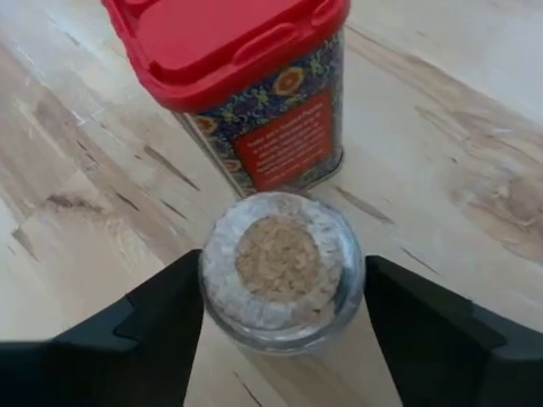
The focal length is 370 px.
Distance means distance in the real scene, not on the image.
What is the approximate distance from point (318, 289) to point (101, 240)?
0.354ft

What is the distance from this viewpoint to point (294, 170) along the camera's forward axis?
12.4cm

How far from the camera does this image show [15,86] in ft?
0.630

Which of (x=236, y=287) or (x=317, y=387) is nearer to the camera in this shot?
(x=236, y=287)

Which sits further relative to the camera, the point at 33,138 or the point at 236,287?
the point at 33,138

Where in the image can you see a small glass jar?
(281, 271)

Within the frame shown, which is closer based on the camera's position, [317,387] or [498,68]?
[317,387]

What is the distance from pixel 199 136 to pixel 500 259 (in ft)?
0.350

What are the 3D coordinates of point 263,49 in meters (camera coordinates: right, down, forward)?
(-0.002, -0.030, 0.072)

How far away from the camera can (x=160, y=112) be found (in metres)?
0.169

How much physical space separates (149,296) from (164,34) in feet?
0.177

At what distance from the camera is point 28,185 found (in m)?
0.170

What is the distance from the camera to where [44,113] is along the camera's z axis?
18.2 centimetres

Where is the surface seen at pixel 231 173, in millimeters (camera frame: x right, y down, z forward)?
(-12, -9, 111)

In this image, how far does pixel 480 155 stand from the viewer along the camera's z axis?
0.452ft

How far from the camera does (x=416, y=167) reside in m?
0.140

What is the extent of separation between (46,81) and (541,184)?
0.749 ft

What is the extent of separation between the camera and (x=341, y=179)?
144mm
